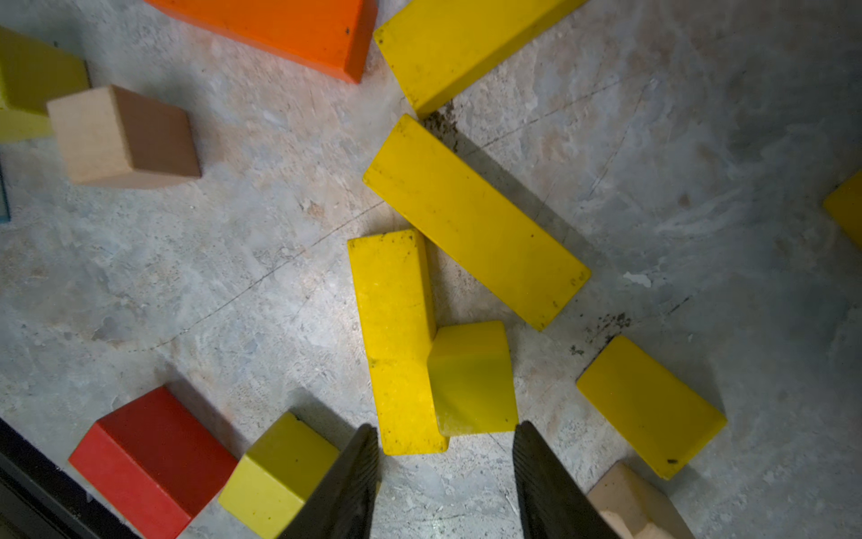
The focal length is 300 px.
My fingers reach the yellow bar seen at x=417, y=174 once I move 0.8 centimetres to the left, 6.6 centimetres up and 5.3 centimetres forward.
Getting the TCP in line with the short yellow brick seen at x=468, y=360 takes 1.1 centimetres to the right and 1.1 centimetres up.
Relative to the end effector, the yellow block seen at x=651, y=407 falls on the right.
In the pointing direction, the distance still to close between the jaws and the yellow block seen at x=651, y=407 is 1.8 centimetres.
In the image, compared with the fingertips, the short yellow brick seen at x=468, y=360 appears higher.
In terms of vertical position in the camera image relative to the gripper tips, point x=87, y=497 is further down.
